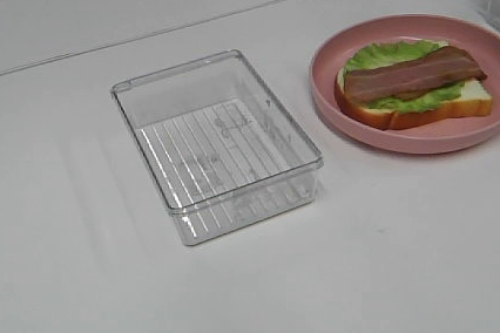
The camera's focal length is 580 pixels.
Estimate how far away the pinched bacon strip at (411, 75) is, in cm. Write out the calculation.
True size ≈ 13.0 cm
Edges: (345, 93), (473, 60)
Size in the image = √((473 - 345)² + (93 - 60)²) = 132 px
Depth = focal length × true size / size in the image = 580 × 13.0 / 132 = 57.1 cm
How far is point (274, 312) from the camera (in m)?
0.429
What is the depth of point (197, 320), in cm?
42.7
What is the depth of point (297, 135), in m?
0.497
